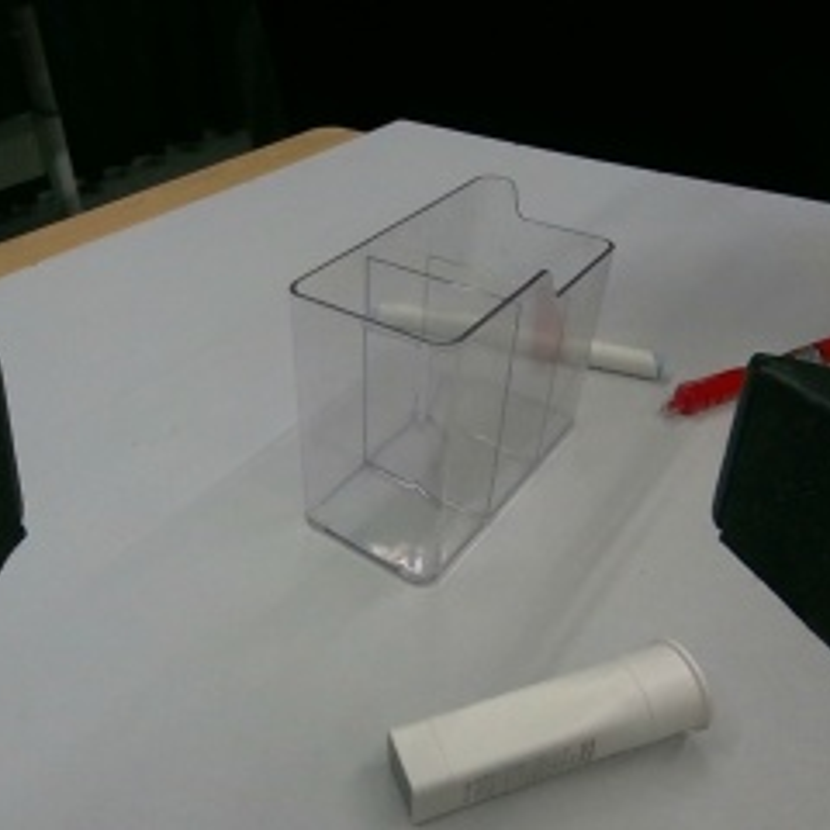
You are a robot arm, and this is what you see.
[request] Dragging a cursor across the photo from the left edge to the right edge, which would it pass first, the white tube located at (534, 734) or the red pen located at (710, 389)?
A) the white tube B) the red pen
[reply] A
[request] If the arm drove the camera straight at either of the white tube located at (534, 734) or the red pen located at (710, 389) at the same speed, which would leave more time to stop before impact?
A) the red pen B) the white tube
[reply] A
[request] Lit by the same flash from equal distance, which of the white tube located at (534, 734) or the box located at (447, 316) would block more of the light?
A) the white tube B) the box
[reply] B
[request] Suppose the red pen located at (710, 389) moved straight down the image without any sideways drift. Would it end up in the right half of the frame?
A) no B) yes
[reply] B
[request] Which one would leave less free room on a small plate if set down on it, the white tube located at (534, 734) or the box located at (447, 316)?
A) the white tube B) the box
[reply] B
